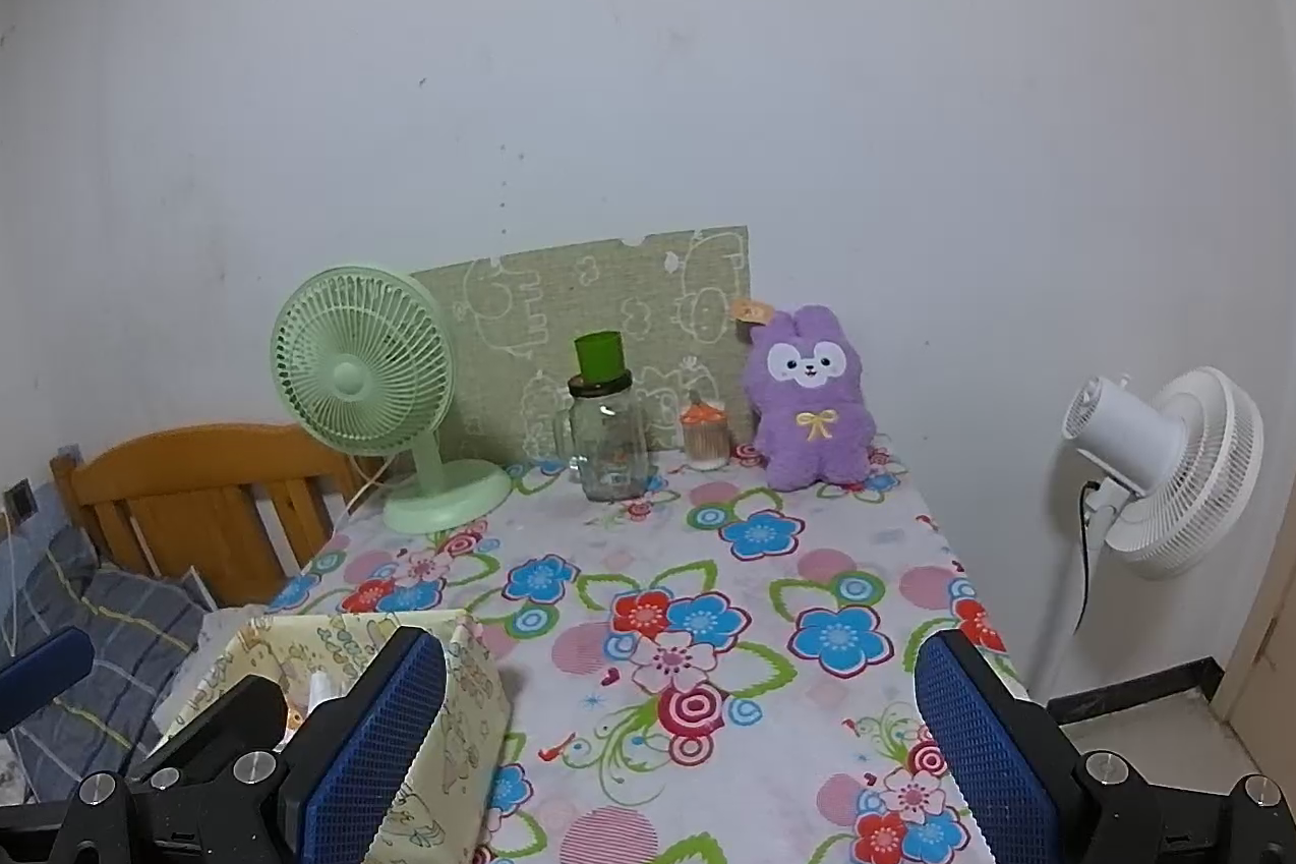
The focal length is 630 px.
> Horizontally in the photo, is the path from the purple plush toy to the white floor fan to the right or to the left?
right
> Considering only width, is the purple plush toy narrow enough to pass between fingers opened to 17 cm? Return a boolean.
true
